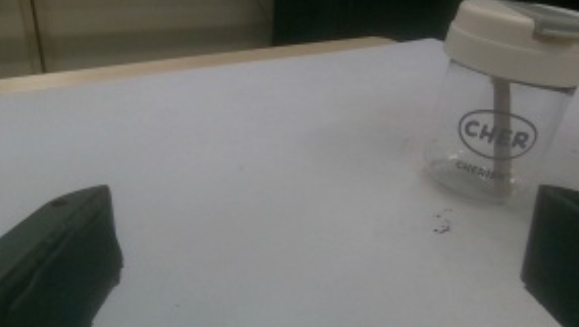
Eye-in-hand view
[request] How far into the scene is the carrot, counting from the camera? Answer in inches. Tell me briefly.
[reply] I can't find the carrot in this picture.
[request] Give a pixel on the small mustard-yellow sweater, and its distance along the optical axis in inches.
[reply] No small mustard-yellow sweater in view, so I can't say.
[request] Is pixel x=163, y=204 less than 7.6 in from the camera? (Y/N)
[reply] N
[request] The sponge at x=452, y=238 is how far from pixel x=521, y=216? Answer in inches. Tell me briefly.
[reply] I don't see the sponge anywhere in the frame.
